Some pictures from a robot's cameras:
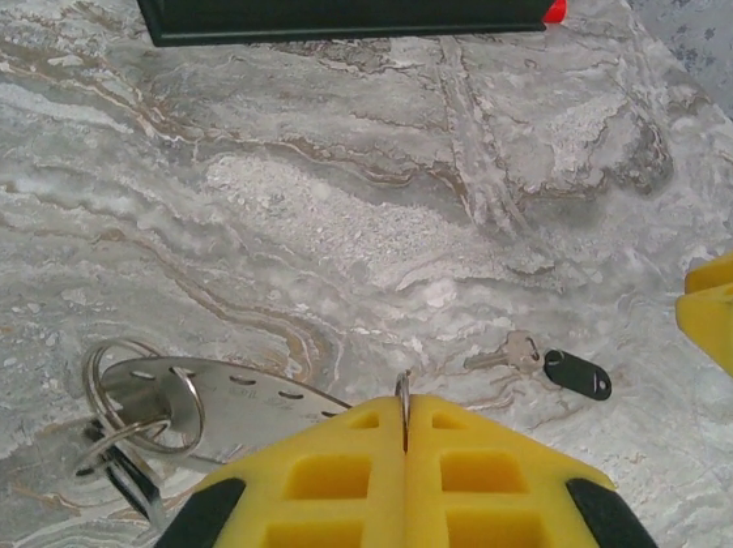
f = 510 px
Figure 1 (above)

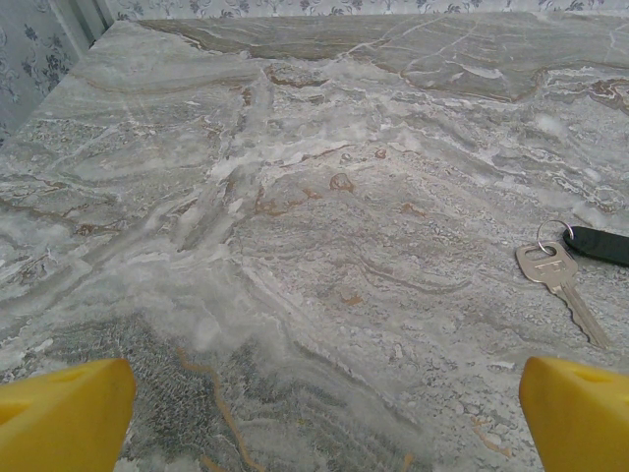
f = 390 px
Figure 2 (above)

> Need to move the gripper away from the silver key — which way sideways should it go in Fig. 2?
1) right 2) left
2
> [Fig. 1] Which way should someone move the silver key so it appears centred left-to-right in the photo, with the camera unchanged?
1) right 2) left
2
